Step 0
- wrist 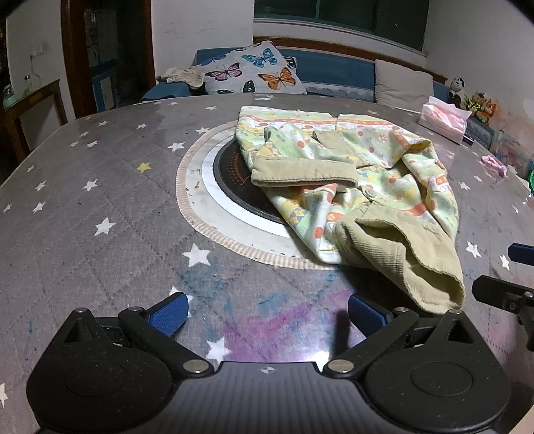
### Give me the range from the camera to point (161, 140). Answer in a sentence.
In camera coordinates, point (161, 140) has a depth of 13 in.

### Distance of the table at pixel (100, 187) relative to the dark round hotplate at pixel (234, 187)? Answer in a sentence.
A string stretched from the dark round hotplate at pixel (234, 187) to the table at pixel (100, 187) would measure 7 in.

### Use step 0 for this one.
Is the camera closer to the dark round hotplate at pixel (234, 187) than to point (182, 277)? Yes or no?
no

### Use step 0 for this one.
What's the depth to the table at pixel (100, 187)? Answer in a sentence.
The z-distance from the camera to the table at pixel (100, 187) is 10 in.

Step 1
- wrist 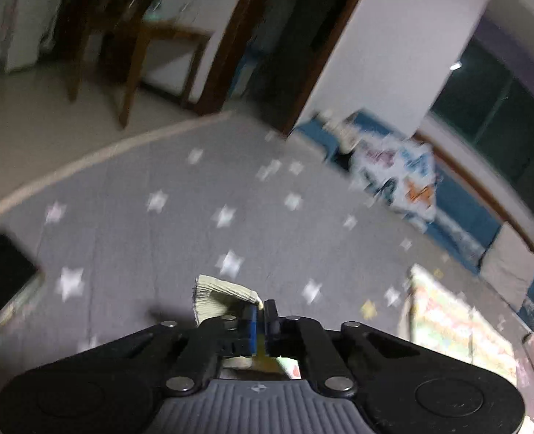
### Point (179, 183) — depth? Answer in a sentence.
The distance from the camera to point (179, 183) is 13 in.

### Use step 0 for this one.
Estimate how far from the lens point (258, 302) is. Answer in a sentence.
The z-distance from the camera to point (258, 302) is 6 in.

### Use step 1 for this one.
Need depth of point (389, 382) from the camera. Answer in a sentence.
The distance between the lens and point (389, 382) is 2 in.

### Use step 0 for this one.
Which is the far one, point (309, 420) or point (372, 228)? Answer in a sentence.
Between point (309, 420) and point (372, 228), the one lying at greater depth is point (372, 228).

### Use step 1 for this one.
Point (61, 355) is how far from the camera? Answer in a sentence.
In camera coordinates, point (61, 355) has a depth of 5 in.

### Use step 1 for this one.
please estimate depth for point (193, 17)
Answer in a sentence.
The distance from the camera to point (193, 17) is 71 in.

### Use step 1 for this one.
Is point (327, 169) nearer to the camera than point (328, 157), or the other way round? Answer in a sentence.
Out of point (328, 157) and point (327, 169), closest to the camera is point (327, 169).

